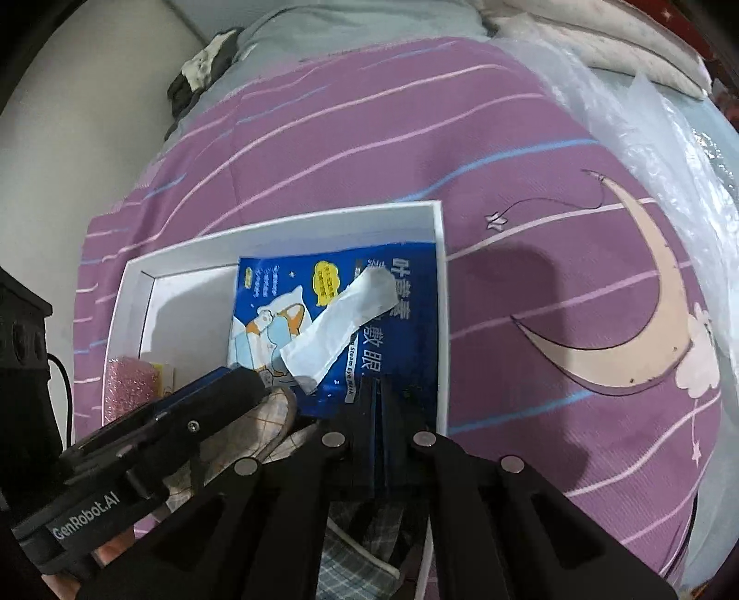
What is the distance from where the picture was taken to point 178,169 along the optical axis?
20.3 centimetres

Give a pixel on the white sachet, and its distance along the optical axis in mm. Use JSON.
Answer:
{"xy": [344, 328], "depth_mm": 137}

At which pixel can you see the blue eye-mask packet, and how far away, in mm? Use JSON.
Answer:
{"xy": [407, 296], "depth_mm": 134}

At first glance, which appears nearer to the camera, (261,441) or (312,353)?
(261,441)

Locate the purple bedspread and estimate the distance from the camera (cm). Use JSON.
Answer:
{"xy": [531, 153], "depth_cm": 11.9}

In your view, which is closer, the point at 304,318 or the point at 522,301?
the point at 522,301

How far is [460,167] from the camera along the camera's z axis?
0.438 ft

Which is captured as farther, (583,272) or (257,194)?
(257,194)

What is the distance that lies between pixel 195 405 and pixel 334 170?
144mm

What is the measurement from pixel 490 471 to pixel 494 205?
0.383 ft

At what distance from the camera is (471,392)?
0.115 metres

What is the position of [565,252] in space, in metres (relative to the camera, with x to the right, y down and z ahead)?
(0.087, -0.026, 0.108)

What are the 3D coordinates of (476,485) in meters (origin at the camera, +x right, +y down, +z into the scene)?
(0.025, 0.044, 0.058)

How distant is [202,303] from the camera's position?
0.183 m

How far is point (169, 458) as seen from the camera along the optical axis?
0.068 m

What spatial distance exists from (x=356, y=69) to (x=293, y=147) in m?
0.092

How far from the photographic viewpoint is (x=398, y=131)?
14.5 cm

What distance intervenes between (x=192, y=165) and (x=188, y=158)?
0.064 ft

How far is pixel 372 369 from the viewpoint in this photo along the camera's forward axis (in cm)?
12.9

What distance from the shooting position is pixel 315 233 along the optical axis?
5.70 inches
